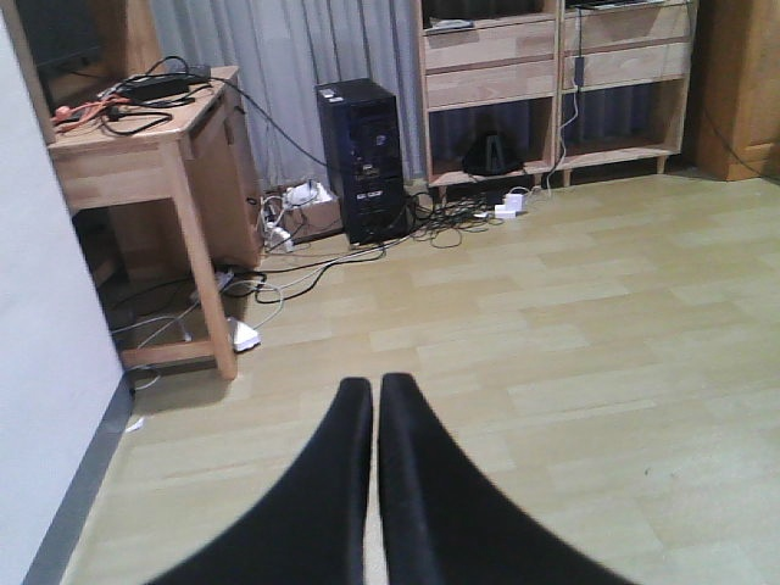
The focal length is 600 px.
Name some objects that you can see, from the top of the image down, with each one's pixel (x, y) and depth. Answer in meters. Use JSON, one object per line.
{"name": "black monitor", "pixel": [62, 37], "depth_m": 1.682}
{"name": "gray curtain", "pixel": [282, 50], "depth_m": 2.842}
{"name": "wooden shelf unit", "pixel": [528, 67], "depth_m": 2.583}
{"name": "wooden cabinet", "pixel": [735, 101], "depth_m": 2.577}
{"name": "black computer tower", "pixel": [357, 117], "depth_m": 2.300}
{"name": "black cable", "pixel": [160, 117], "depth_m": 1.595}
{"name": "black bag", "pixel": [491, 154], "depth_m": 2.772}
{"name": "wooden desk", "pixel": [217, 233], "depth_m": 2.368}
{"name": "white power adapter", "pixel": [276, 237], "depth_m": 2.567}
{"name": "white power adapter", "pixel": [244, 336], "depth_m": 1.892}

